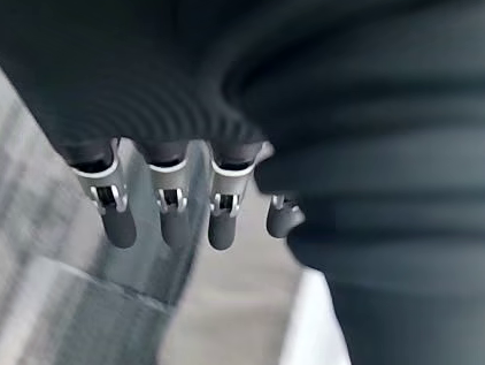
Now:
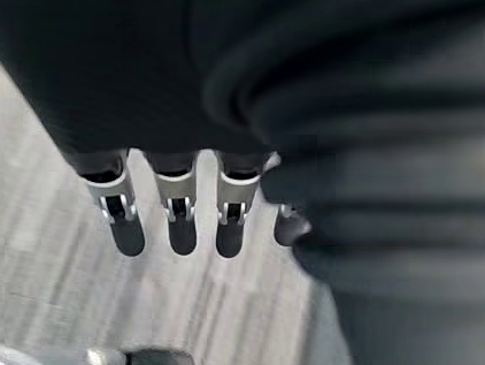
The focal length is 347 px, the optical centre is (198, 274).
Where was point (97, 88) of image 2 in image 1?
on the gripper
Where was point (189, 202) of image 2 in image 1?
moved
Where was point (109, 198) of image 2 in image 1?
on the gripper
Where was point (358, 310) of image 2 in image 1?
on the gripper
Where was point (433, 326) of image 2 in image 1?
on the gripper
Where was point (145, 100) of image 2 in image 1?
on the gripper
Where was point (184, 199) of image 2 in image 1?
moved
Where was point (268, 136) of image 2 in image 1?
on the gripper
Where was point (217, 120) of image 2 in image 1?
on the gripper
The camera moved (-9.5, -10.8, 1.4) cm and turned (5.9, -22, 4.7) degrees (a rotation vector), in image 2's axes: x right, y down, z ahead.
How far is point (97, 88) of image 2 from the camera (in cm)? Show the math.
In image 1: it moves with the camera, so can't triangulate
Depth by eye ≈ 6.8 cm
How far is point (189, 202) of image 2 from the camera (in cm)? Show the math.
In image 1: it moved, so can't triangulate
Depth by eye ≈ 16.7 cm
